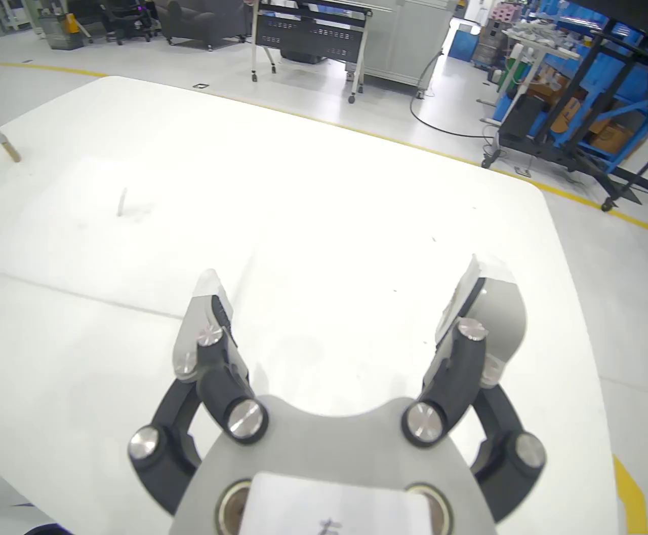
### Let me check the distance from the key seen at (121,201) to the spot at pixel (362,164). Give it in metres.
0.359 m

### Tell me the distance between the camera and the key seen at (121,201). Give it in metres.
0.300 m

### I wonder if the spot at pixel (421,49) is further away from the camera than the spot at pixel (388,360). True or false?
true

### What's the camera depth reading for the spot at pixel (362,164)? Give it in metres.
0.417 m

